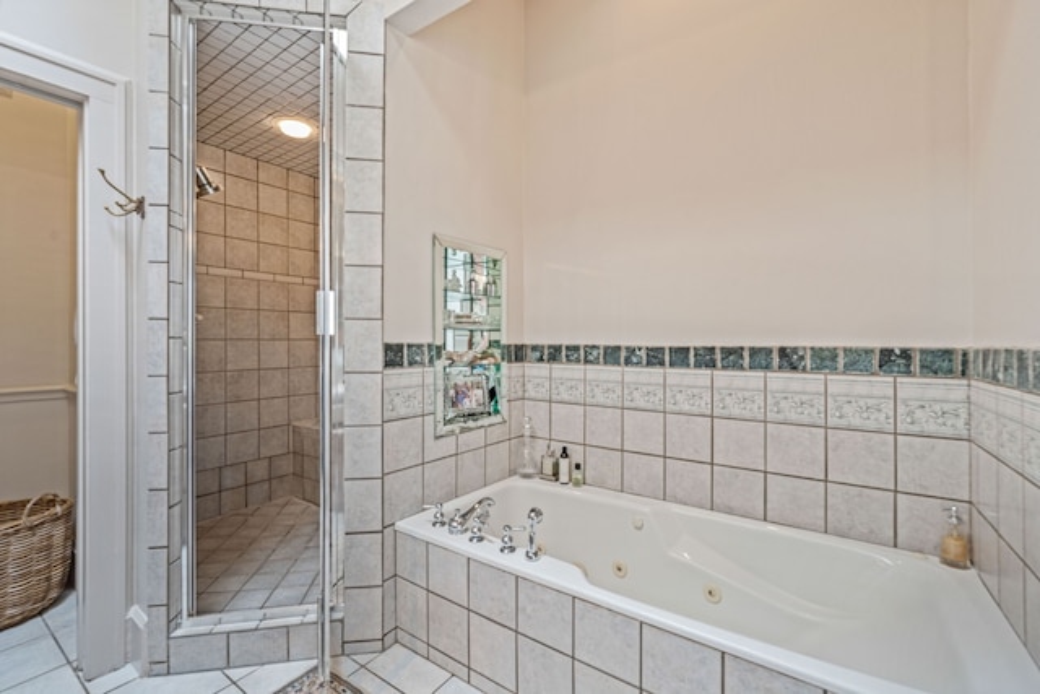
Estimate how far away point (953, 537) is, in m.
1.408
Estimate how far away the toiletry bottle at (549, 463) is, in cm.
231.2
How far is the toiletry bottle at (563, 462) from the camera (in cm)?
222.9
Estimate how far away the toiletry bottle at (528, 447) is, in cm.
237.3
